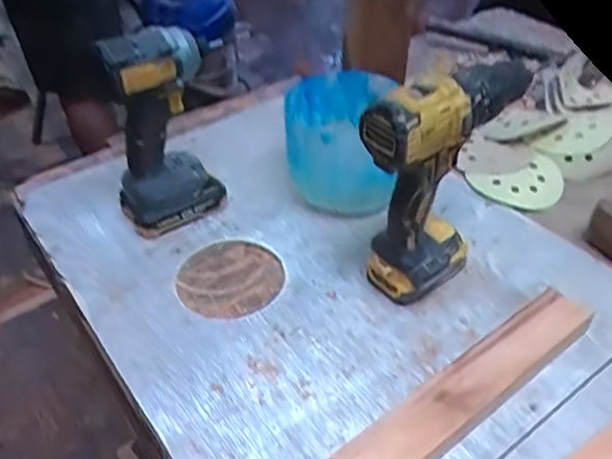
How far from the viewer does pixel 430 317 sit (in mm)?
619

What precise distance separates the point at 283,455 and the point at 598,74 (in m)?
0.787

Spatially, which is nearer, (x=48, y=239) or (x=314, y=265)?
(x=314, y=265)

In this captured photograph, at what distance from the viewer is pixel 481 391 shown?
51.8 centimetres

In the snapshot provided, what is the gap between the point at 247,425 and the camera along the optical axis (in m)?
0.535

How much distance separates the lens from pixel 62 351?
4.942 ft

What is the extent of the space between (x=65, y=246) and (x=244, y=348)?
0.958 ft

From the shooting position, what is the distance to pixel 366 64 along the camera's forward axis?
0.924 m

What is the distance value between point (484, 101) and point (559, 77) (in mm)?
478

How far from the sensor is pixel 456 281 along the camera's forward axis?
654 mm

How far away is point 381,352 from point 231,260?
205 millimetres

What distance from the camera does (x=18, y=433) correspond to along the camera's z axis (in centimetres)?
148.7

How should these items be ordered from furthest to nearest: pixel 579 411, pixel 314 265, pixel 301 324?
1. pixel 314 265
2. pixel 301 324
3. pixel 579 411

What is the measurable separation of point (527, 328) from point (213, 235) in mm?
351

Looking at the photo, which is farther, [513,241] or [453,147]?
[513,241]

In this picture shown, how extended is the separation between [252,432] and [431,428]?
0.500 ft

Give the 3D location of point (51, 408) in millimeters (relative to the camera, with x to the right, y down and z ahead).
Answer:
(-623, 438, 1504)

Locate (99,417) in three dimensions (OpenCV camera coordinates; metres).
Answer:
(-0.503, 0.459, 1.496)

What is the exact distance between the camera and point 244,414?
0.541 metres

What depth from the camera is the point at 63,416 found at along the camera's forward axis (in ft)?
4.926

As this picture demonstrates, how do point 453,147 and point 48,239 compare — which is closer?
point 453,147

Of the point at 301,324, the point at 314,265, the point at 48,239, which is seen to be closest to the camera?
the point at 301,324

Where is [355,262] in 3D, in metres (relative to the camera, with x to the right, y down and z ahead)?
(0.054, 0.036, 0.674)
